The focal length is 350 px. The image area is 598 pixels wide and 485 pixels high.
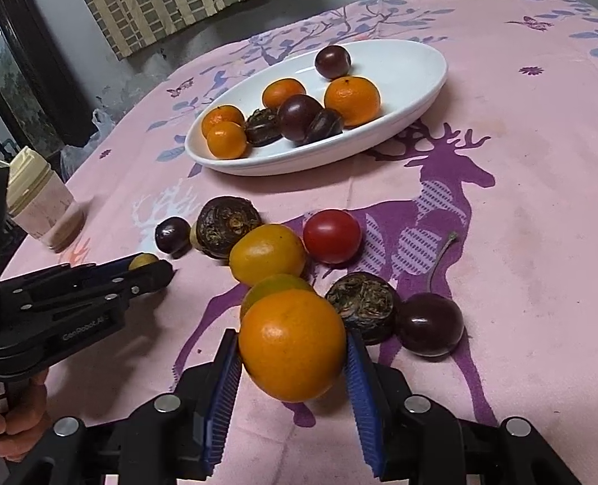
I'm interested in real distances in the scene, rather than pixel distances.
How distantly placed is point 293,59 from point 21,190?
1.197 ft

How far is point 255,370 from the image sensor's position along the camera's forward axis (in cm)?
10.6

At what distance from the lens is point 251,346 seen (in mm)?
105

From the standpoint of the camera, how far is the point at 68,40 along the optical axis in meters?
1.16

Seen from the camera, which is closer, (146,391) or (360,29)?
(146,391)

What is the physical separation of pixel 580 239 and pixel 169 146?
1.439 ft

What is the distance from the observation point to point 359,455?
11.9 cm

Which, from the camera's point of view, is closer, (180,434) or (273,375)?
(180,434)

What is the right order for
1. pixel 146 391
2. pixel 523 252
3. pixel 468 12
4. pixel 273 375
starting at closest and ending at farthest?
1. pixel 273 375
2. pixel 523 252
3. pixel 146 391
4. pixel 468 12

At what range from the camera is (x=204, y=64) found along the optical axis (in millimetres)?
649

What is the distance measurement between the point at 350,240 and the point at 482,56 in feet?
0.98

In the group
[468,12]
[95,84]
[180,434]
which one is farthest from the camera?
[95,84]

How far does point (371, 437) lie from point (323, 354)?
3.6cm

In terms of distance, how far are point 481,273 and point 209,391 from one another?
137 millimetres

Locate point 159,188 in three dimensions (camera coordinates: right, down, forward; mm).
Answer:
(-149, -58, 345)

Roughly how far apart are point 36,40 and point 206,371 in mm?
1781

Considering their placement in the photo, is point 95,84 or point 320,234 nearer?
point 320,234

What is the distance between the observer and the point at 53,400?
0.644 feet

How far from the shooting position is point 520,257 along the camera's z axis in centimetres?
15.0

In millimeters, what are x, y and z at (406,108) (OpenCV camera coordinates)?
(71, -89, 208)

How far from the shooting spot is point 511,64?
10.78 inches

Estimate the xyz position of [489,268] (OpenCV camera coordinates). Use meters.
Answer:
(0.095, 0.012, 0.155)

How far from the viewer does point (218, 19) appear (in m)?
1.04
